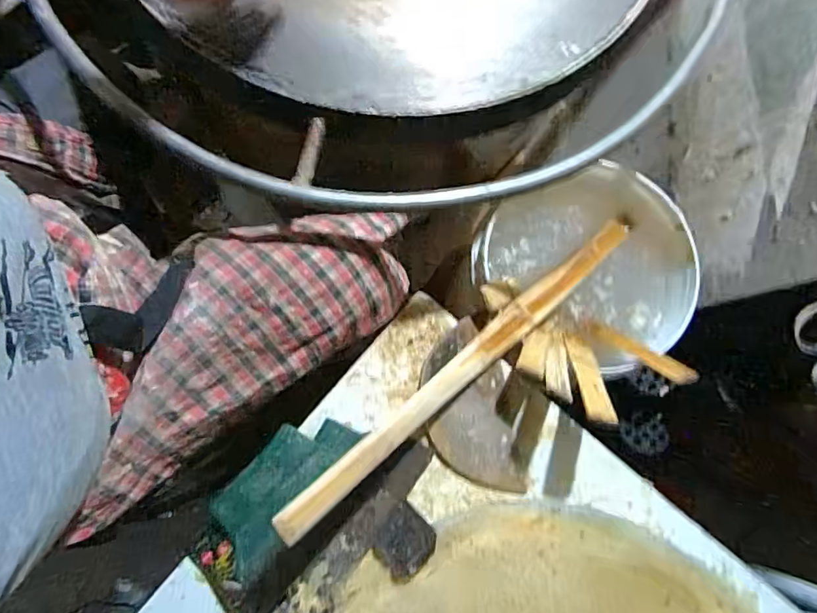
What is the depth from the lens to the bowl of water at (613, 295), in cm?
68.5
